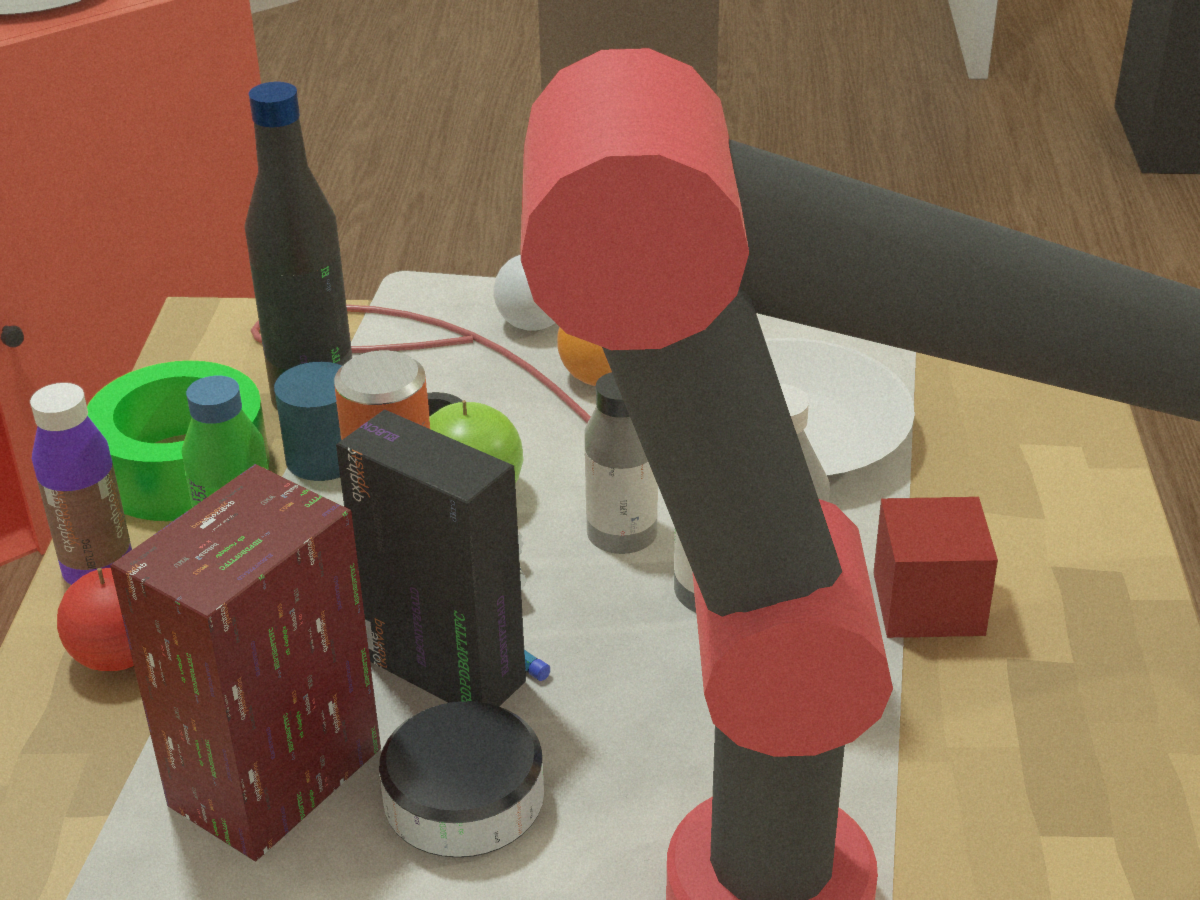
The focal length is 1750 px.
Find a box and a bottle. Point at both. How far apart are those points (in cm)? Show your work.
Box: at (251, 656), depth ≈ 83.7 cm
Bottle: at (292, 244), depth ≈ 113.2 cm
Gap in the image plane ≈ 23.3 cm
Depth gap = 113.2 - 83.7 = 29.5 cm
Straight-line distance = √(gap in the image plane² + depth gap²) = √(23.3² + 29.5²) = 37.6 cm
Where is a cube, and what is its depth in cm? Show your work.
Position in the image: (934, 567)
Edges: (934, 497), (936, 636)
Size in the image = √((936 - 934)² + (636 - 497)²) = 139 px
Physical size ≈ 8.2 cm
Distance from the camera = focal length × physical size / size in the image = 1750 × 8.2 / 139 = 103.2 cm
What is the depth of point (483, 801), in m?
0.885
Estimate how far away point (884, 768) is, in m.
0.947
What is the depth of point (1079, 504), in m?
1.128
